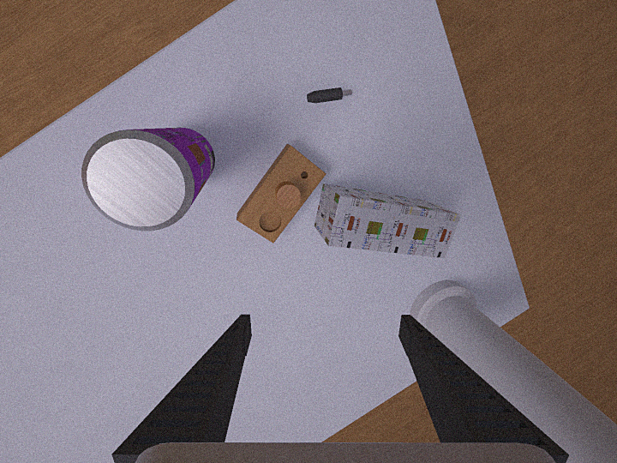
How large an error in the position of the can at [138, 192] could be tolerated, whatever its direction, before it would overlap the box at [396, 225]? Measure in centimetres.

11.0

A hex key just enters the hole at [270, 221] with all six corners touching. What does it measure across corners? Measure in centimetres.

2.2

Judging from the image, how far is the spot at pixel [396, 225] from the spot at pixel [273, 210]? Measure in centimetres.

11.8

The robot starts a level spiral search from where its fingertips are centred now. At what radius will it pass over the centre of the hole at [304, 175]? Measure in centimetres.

6.2

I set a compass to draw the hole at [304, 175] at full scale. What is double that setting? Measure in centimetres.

0.7

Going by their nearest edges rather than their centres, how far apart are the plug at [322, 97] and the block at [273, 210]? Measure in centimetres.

4.2

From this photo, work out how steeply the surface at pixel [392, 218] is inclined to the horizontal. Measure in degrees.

0

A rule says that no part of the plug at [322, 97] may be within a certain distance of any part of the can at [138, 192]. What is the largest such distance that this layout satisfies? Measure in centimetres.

9.9

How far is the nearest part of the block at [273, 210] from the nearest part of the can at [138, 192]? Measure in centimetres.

4.1

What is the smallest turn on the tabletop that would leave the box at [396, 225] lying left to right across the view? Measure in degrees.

11

